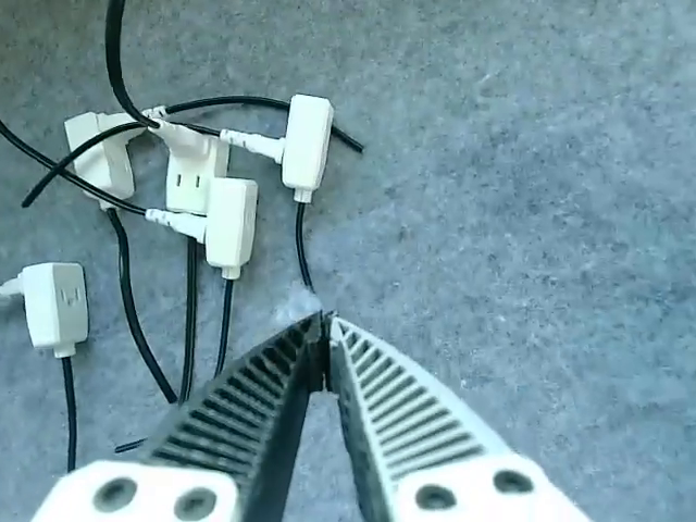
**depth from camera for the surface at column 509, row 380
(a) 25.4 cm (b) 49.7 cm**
a

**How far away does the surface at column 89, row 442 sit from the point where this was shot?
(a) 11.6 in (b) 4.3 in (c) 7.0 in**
a

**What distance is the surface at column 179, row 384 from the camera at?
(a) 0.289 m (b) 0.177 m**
a

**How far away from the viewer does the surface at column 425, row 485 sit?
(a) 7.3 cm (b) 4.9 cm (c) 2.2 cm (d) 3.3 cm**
a

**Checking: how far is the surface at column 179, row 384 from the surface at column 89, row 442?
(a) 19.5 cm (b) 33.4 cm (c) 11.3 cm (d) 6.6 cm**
d

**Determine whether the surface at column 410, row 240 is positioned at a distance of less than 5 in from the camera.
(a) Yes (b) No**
b

